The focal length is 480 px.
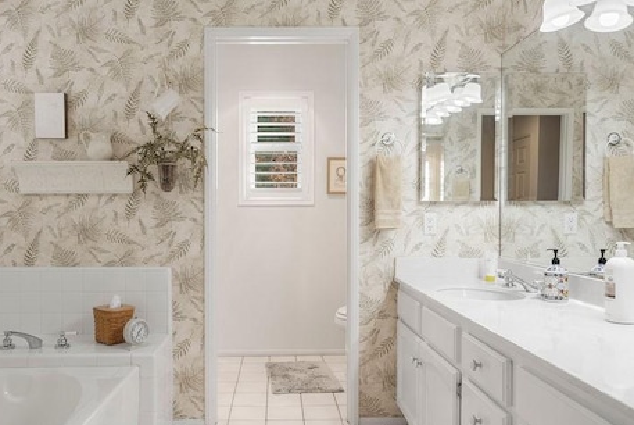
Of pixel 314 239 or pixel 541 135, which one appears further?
pixel 314 239

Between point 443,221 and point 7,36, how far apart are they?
103 inches

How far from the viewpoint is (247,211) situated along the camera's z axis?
13.0 feet

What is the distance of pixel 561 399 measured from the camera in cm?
121

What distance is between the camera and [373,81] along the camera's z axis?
8.92 ft

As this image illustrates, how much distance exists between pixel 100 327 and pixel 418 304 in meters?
1.60

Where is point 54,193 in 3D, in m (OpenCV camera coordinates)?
(-1.44, -0.10, 2.52)

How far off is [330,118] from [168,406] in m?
2.53

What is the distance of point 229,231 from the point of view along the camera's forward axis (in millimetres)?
3952

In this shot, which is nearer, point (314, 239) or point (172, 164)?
point (172, 164)

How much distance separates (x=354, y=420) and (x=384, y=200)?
1243mm

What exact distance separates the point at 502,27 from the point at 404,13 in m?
0.56

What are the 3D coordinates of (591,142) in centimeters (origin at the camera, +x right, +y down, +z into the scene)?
(111, -28, 204)

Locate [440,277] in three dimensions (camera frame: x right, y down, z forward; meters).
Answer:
(0.68, 0.36, 2.73)

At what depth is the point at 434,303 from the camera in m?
2.08

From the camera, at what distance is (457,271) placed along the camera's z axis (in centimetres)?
273

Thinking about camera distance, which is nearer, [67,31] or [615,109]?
[615,109]

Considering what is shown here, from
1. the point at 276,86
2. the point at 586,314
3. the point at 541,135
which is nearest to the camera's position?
the point at 586,314

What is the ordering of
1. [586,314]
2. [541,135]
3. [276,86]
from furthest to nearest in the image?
[276,86]
[541,135]
[586,314]

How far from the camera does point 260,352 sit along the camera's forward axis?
398cm

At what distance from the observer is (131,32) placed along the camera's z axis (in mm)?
2585

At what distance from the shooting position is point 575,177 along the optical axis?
2.15m

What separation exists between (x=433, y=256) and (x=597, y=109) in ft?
3.59
